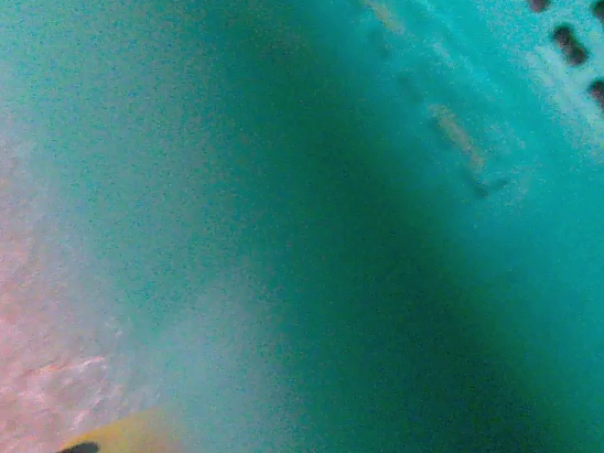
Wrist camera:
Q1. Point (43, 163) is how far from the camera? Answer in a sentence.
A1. Point (43, 163) appears at a camera distance of 6.9in.

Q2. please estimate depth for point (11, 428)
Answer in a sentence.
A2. The z-distance from the camera to point (11, 428) is 7.6in.

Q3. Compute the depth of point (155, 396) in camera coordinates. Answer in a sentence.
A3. The depth of point (155, 396) is 6.7in.

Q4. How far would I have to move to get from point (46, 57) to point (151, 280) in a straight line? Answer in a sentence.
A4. The Euclidean distance from point (46, 57) to point (151, 280) measures 3.8in.

